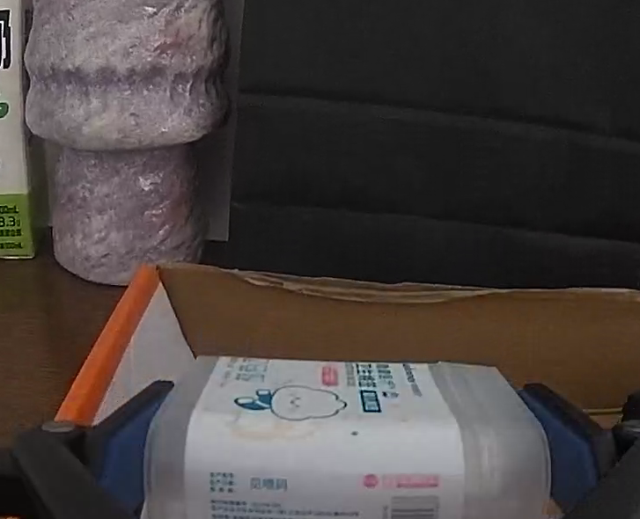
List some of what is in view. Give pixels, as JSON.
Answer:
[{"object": "clear plastic box", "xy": [349, 451]}]

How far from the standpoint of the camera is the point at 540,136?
35.7 cm

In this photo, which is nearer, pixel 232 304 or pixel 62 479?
pixel 62 479

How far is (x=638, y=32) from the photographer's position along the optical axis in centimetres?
32.3

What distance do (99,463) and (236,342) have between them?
0.631ft

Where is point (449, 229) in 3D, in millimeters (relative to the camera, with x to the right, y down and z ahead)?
(76, -18, 384)

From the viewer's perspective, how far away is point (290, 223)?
0.390 meters

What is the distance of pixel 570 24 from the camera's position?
331 millimetres

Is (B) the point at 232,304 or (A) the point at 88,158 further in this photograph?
(A) the point at 88,158

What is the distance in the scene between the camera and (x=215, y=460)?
0.101 metres

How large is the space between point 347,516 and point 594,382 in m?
0.248

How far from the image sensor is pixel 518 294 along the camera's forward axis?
0.938 ft

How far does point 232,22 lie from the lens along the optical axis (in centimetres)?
40.3

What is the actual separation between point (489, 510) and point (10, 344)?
0.317m

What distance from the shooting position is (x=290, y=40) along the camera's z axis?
0.353m

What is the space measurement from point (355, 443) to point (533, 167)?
29.9cm

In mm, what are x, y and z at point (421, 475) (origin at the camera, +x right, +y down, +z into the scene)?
(16, 35, 101)
